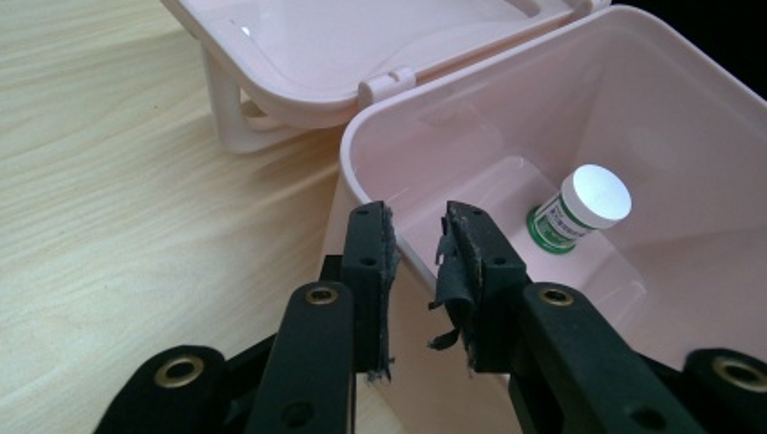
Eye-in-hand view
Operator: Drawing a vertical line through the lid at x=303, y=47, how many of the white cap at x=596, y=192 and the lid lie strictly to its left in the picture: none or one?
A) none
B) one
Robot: A) none
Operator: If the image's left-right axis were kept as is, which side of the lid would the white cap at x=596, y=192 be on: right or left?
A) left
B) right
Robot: B) right
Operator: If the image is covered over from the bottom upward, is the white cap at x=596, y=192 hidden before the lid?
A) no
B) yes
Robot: B) yes
